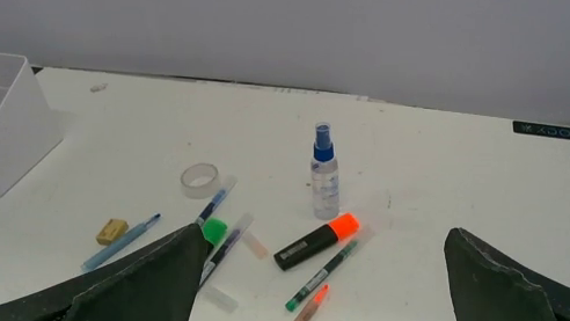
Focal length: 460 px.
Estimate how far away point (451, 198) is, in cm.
58.8
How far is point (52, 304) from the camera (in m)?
0.082
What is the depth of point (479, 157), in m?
0.649
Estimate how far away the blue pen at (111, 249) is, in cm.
50.8
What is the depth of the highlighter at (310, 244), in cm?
54.8
